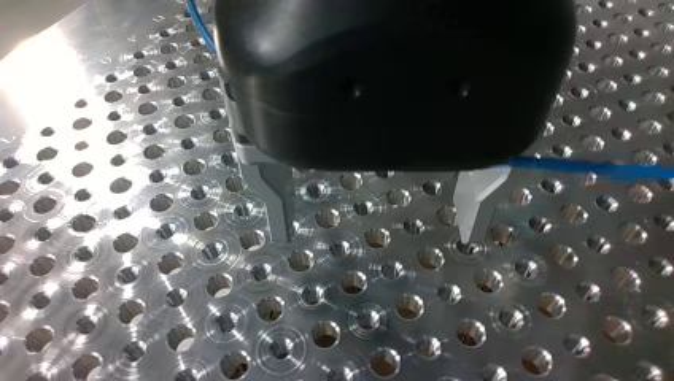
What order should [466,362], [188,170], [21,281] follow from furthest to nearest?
[188,170] > [21,281] > [466,362]

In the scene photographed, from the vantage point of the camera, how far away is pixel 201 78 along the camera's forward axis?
23.1 cm

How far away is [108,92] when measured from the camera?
22.5 centimetres

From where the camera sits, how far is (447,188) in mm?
185

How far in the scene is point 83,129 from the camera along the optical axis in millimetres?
210

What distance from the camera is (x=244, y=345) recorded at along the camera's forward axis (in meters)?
0.150

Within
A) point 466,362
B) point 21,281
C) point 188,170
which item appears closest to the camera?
point 466,362

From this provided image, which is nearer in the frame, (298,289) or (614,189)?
(298,289)

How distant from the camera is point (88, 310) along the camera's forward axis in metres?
0.158

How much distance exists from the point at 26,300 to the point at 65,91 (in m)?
0.110

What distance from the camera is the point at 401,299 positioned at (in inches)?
6.24

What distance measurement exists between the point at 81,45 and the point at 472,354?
0.237m

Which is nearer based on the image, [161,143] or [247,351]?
[247,351]

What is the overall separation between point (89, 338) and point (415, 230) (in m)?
0.113

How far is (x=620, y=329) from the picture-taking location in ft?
0.493

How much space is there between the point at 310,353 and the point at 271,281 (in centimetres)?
2.9

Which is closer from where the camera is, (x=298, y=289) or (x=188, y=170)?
(x=298, y=289)

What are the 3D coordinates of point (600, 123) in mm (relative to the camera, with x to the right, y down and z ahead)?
(109, -35, 205)

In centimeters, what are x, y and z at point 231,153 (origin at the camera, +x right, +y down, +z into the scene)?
(-4.6, -2.2, 20.0)

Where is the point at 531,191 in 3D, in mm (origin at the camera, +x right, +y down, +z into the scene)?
(72, -5, 184)

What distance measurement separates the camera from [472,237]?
16.2 cm

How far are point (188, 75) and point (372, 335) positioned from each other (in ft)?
0.506

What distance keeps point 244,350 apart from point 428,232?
0.074 m
